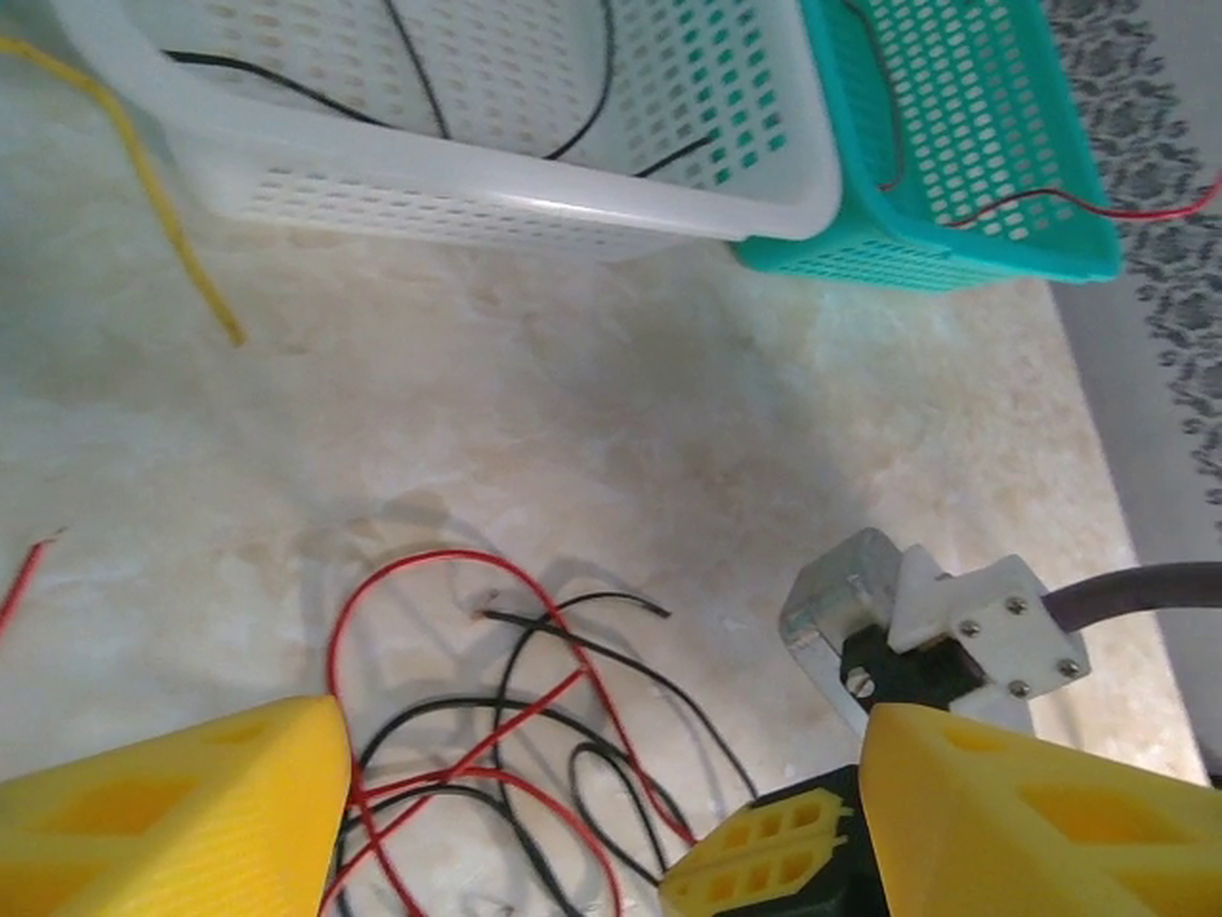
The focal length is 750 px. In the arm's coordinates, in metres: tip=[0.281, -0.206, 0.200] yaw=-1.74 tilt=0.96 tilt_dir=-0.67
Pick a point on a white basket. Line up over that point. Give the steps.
White basket: at (722, 67)
Spot straight below the gripper: (276, 734)
Error right in the picture ≈ 0.131 m
Error up in the picture ≈ 0.281 m
Picture right, in the arm's axes = (cos(yaw), sin(yaw)) = (cos(-1.74), sin(-1.74)) = (-0.168, -0.986)
Picture up, in the arm's axes = (-sin(yaw), cos(yaw)) = (0.986, -0.168)
Move = error right · picture right + error up · picture up = 0.131 · (-0.168, -0.986) + 0.281 · (0.986, -0.168) = (0.255, -0.176) m
Goal = tip + move = (0.281, -0.206) + (0.255, -0.176) = (0.536, -0.382) m
Length of the move = √(0.255² + (-0.176)²) = 0.310 m
Already lined up (within 0.02 m)? 0.310 ≥ 0.02, so no
